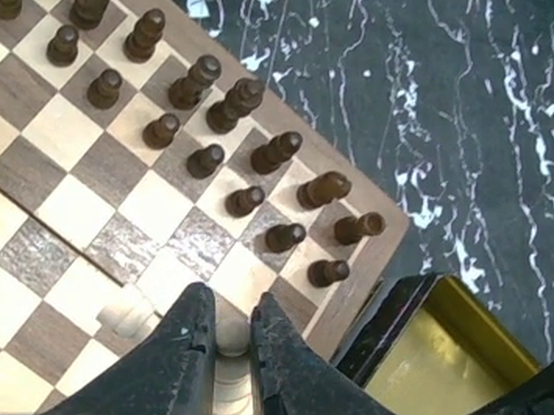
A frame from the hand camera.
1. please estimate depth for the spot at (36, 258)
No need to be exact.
About 13in.
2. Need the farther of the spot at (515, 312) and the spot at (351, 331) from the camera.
The spot at (515, 312).
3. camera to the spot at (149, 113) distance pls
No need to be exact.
About 14in.
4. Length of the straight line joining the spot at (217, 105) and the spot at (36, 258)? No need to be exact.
About 5in.
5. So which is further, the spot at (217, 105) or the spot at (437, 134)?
The spot at (437, 134).
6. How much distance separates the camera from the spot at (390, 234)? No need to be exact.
About 16in.
